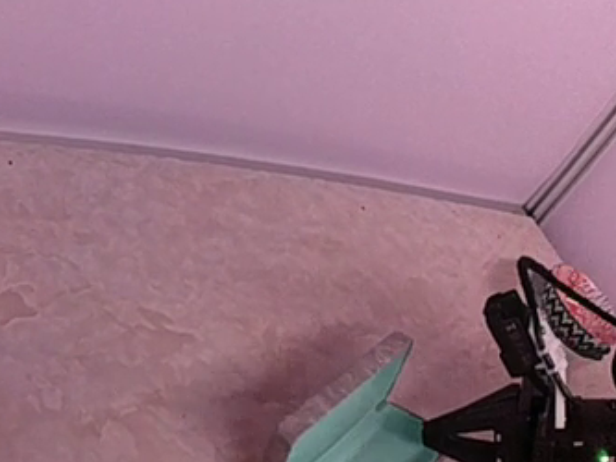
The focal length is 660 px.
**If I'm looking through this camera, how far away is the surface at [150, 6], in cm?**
The surface at [150, 6] sits about 55.6 cm away.

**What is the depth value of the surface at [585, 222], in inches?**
Roughly 38.8 in from the viewpoint.

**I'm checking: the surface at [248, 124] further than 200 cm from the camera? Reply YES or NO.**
NO.

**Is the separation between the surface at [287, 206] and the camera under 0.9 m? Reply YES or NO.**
YES.

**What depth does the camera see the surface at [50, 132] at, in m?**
About 0.604 m from the camera.

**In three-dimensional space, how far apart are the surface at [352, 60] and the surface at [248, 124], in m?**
Best guess: 0.133 m.

